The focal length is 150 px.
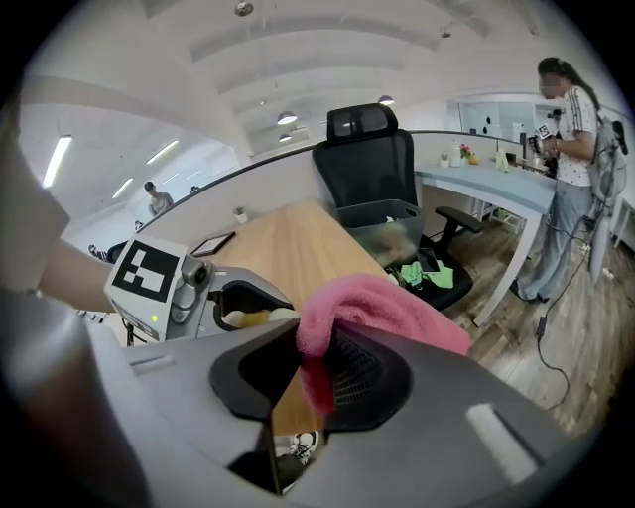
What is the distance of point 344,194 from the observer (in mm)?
730

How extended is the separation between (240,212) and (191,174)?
16.770 ft

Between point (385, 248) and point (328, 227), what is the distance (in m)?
0.287

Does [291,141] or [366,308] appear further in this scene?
[291,141]

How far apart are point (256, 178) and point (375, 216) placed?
0.640m

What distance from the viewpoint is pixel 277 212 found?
717 millimetres

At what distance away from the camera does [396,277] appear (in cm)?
53.4

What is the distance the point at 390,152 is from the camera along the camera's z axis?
2.100ft

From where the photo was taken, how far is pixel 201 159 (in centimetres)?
356.2

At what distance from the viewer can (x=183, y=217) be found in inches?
26.51

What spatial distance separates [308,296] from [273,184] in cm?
67.1

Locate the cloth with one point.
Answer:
[377,302]

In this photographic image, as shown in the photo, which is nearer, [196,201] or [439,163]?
[196,201]

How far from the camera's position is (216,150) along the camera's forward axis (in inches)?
141.45

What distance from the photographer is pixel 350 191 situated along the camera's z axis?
2.365 feet

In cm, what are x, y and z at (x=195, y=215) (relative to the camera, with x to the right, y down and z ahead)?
(-66.6, -18.9, 69.1)

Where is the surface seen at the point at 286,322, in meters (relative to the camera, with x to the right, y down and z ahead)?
(-0.019, 0.048, 0.091)

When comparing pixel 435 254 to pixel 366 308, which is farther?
pixel 435 254
